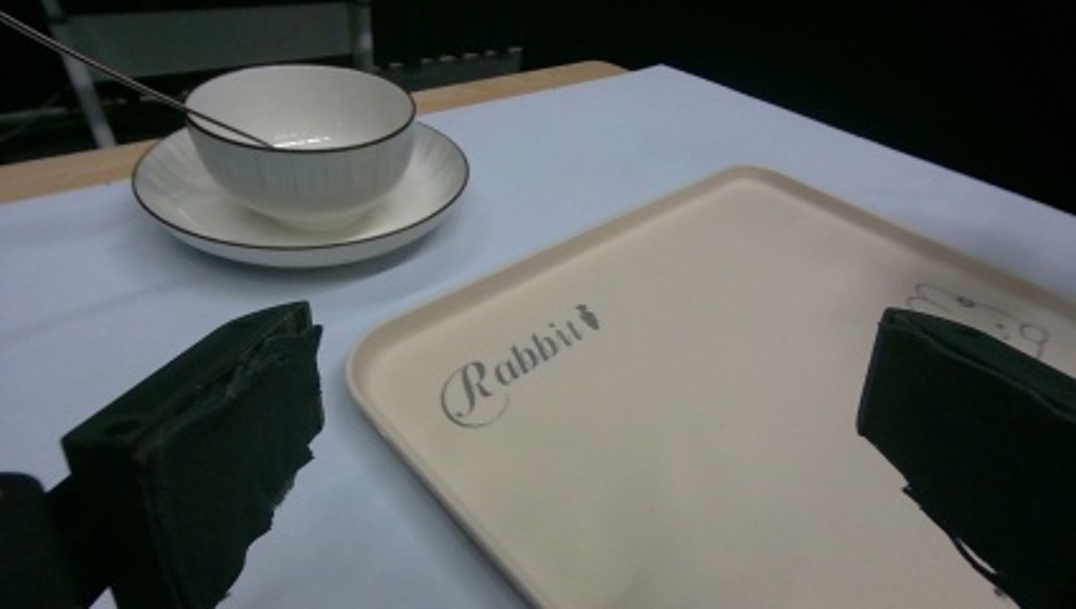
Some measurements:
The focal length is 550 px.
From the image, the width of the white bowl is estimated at 10.0cm.
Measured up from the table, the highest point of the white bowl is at 7.0cm.
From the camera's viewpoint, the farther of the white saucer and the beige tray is the white saucer.
